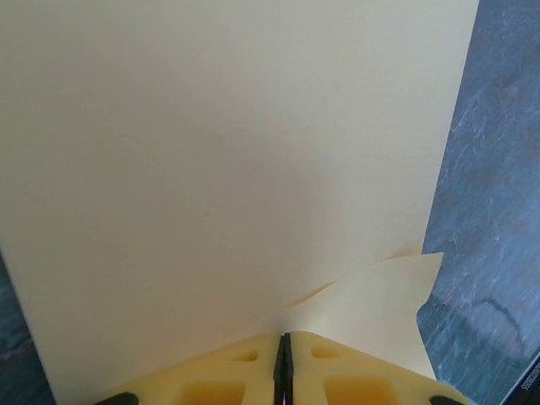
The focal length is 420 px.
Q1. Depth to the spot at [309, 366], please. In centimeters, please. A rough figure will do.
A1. About 7 centimeters

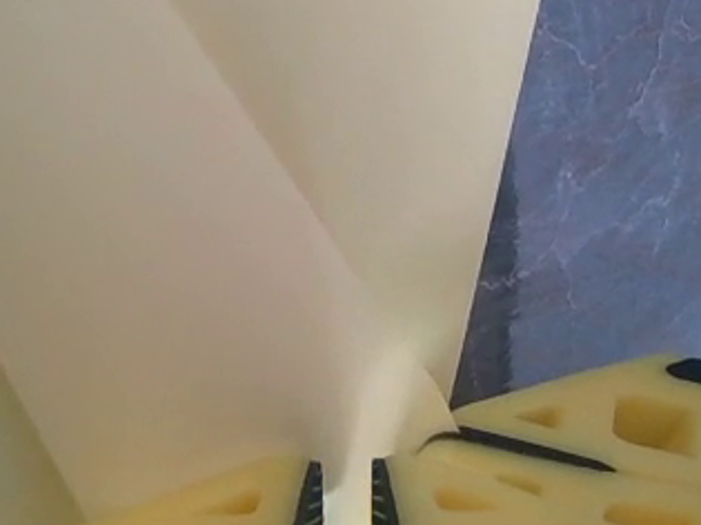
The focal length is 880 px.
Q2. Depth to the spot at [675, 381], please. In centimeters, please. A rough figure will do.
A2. About 12 centimeters

